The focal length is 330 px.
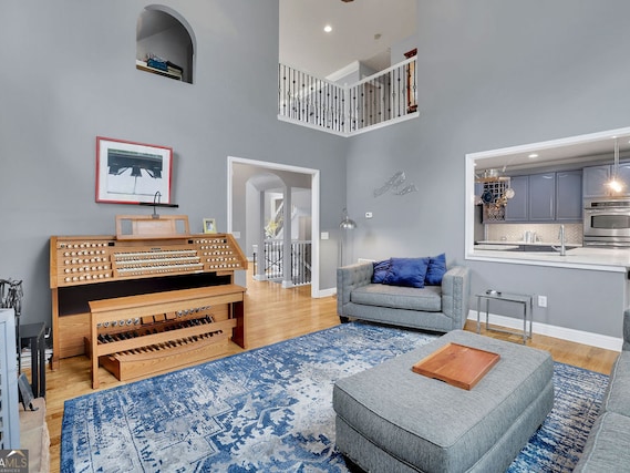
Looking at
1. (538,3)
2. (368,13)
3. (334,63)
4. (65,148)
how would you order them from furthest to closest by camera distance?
(334,63)
(368,13)
(538,3)
(65,148)

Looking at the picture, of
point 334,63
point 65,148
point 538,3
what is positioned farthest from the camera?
point 334,63

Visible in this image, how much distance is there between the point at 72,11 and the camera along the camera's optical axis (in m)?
3.10

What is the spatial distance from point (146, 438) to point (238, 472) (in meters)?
0.63

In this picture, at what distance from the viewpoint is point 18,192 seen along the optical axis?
288cm

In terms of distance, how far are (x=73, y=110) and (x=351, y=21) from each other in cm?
470

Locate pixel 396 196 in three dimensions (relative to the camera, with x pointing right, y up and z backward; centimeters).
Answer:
(122, 60, -497)

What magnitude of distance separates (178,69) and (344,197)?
307cm

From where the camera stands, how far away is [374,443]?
4.74 feet

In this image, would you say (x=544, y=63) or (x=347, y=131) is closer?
(x=544, y=63)

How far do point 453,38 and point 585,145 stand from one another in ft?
8.42

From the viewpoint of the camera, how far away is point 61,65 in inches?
120

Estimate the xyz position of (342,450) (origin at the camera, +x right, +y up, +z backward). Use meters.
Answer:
(0.13, -1.04, -1.62)

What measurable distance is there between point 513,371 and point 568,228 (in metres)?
6.10

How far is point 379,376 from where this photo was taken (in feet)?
5.61

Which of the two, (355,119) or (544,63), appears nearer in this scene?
(544,63)

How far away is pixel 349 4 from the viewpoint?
536 cm

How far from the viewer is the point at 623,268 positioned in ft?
10.3

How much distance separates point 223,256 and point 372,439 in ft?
7.91

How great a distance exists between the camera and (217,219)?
159 inches

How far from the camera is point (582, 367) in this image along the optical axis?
2.82 metres

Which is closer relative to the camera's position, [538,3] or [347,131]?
[538,3]

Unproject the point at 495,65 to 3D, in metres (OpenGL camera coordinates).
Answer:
(2.14, 2.02, -3.95)
